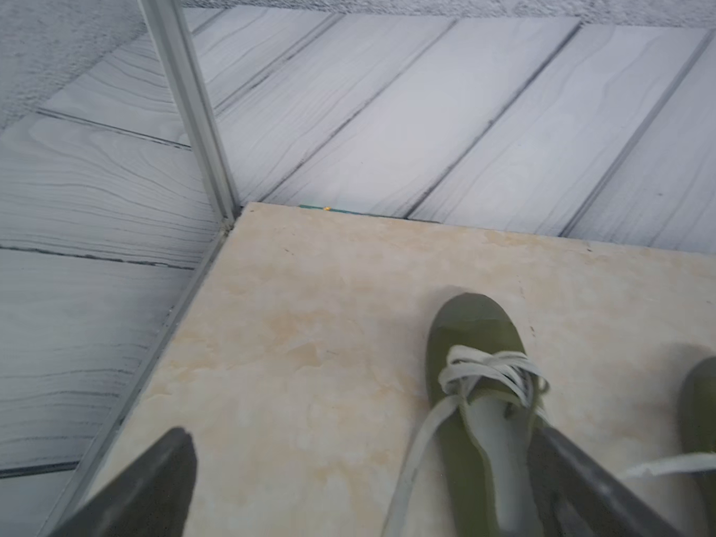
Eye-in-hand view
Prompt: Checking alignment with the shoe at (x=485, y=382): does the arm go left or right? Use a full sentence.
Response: To reach the shoe at (x=485, y=382), the hand has to go right.

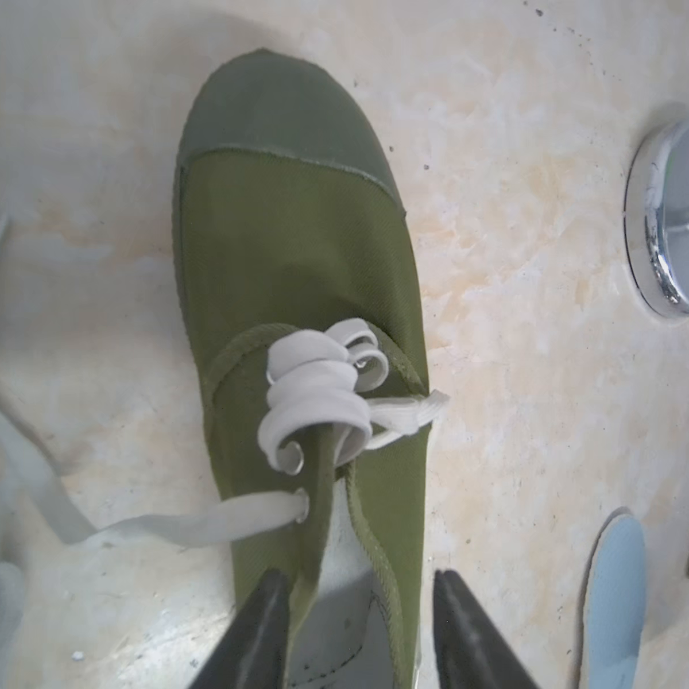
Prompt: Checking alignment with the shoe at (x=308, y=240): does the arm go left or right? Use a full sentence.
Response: To reach the shoe at (x=308, y=240), the hand has to go left.

